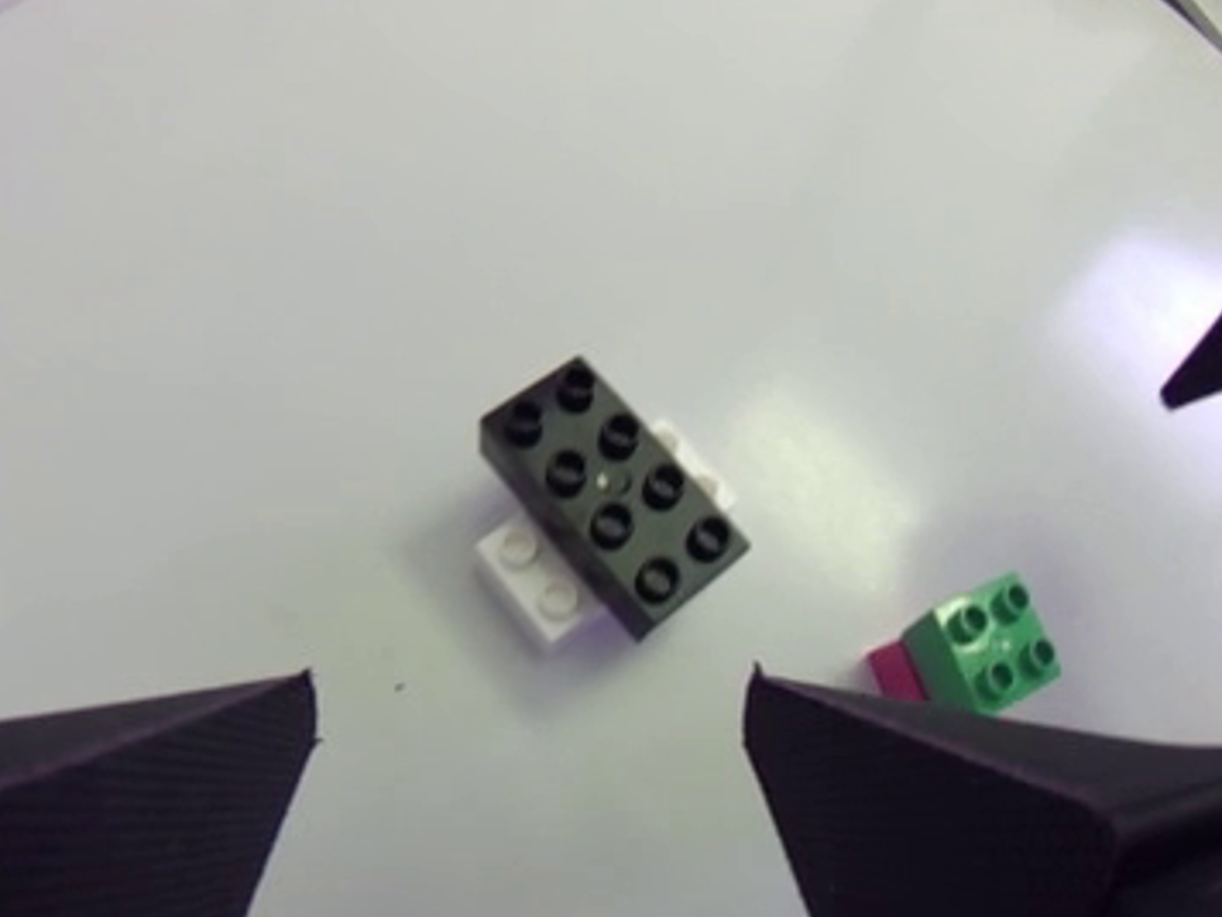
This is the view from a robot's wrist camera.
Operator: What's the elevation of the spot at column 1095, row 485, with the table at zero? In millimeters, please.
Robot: 0
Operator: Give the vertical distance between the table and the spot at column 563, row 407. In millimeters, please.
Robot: 40
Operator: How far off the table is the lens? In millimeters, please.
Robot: 202
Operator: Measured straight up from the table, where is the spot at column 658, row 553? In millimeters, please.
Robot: 40
